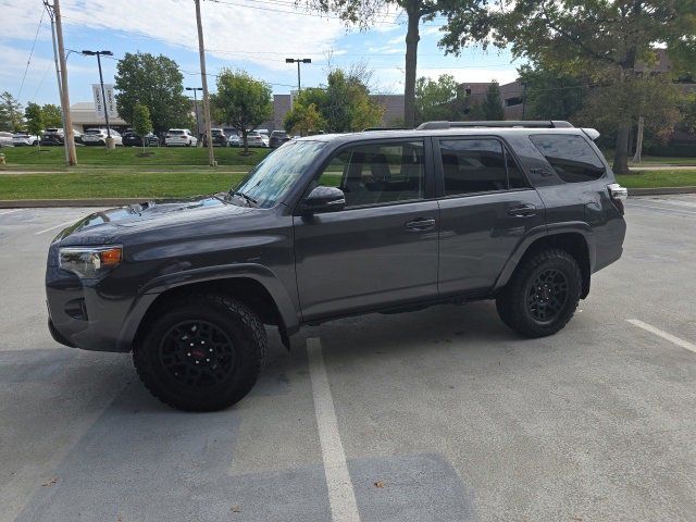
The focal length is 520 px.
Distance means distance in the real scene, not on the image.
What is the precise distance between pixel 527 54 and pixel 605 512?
75.2ft

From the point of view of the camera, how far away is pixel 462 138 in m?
4.15

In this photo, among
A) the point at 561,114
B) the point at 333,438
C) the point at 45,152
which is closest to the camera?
the point at 333,438

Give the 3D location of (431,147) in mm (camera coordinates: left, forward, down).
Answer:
(-637, 4004, -870)

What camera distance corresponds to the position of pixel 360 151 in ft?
12.6

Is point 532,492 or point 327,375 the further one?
point 327,375

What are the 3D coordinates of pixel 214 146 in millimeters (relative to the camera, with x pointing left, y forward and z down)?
(11409, 44781, -9826)

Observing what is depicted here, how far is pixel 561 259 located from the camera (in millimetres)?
4441

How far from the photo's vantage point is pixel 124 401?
11.7ft

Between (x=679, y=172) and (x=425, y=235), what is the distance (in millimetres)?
23853

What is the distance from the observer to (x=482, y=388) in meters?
3.68

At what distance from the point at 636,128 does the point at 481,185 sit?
130ft

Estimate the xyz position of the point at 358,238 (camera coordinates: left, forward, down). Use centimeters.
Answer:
(-7, 367, -16)

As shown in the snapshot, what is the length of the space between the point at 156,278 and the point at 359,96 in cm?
2925

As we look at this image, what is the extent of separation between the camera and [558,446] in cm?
296

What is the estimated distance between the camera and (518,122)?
15.4ft

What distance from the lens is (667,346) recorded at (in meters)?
4.37

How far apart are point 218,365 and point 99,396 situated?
3.22ft

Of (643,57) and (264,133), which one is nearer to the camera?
(643,57)

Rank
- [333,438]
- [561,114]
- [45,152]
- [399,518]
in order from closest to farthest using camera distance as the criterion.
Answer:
1. [399,518]
2. [333,438]
3. [45,152]
4. [561,114]

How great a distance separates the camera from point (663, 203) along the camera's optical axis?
14.4 m

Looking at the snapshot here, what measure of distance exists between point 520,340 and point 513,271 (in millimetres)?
636
